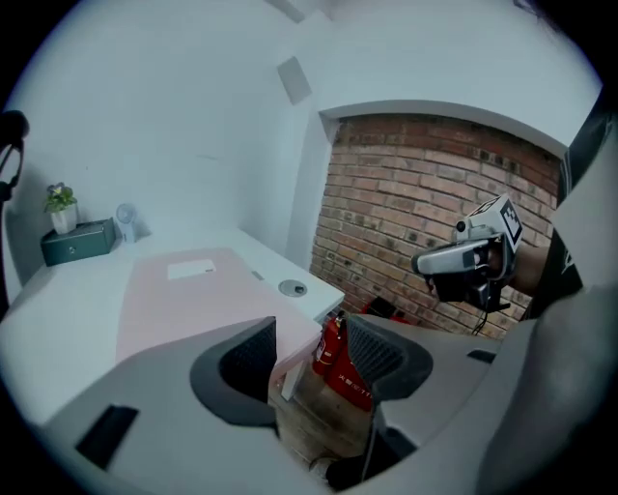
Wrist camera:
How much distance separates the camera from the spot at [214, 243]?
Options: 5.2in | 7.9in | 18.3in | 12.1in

18.3in

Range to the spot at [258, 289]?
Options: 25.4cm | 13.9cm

25.4cm

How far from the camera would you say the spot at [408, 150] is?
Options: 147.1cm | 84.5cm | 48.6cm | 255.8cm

48.6cm

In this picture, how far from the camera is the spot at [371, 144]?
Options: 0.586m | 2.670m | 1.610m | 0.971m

0.586m

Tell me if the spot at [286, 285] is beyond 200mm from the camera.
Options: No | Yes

Yes

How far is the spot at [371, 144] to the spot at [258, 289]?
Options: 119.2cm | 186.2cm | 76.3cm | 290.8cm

76.3cm

